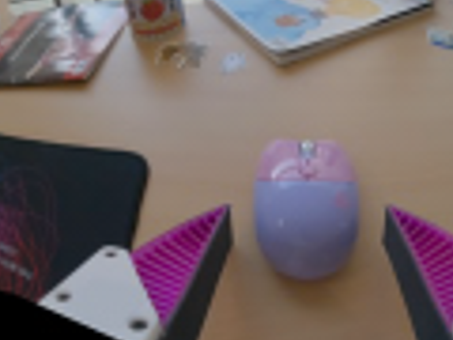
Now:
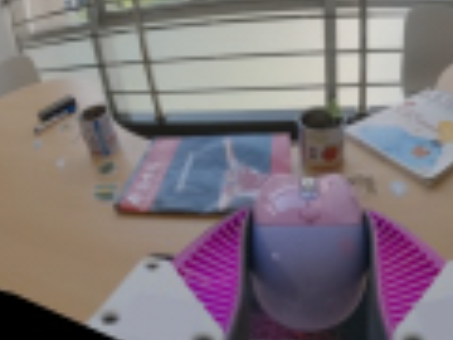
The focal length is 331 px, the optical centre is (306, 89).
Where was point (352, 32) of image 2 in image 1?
out of view
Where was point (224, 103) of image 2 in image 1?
out of view
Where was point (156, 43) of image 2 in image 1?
out of view
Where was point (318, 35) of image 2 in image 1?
out of view
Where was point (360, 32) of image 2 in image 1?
out of view
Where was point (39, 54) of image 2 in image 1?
out of view
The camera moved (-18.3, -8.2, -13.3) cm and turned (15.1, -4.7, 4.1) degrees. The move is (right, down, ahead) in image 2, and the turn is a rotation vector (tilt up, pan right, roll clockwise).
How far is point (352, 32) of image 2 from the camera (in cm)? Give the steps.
Match in image 1: out of view, so can't triangulate
Depth by eye ≈ 182.9 cm
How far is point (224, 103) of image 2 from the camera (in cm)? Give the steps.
Match in image 1: out of view, so can't triangulate
Depth by eye ≈ 201.9 cm
